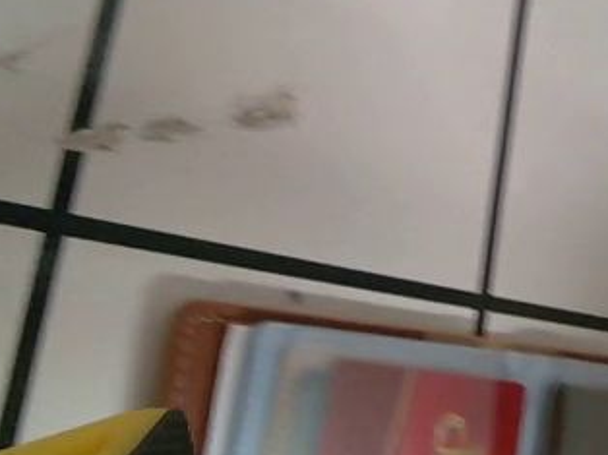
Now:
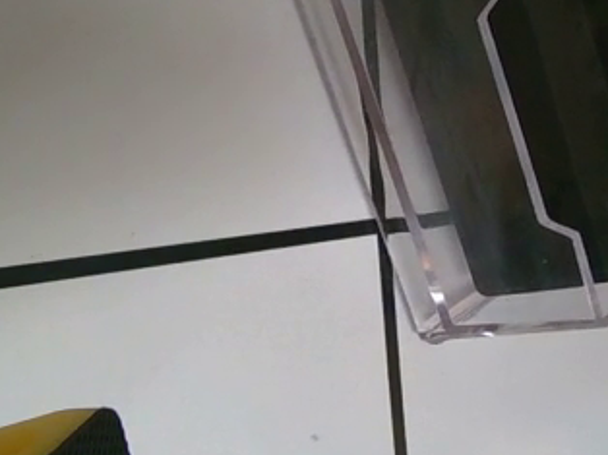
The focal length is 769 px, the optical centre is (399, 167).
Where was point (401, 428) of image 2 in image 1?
out of view
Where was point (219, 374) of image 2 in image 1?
out of view
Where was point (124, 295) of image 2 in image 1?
out of view
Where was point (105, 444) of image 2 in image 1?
on the gripper
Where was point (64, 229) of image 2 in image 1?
out of view
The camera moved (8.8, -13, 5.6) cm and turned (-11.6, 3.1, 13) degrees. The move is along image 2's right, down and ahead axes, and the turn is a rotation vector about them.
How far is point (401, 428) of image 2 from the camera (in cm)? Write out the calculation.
Same point in image 1: out of view, so can't triangulate
Depth by eye: about 19.5 cm
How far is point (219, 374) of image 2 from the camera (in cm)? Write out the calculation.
Same point in image 1: out of view, so can't triangulate
Depth by eye: about 16.6 cm
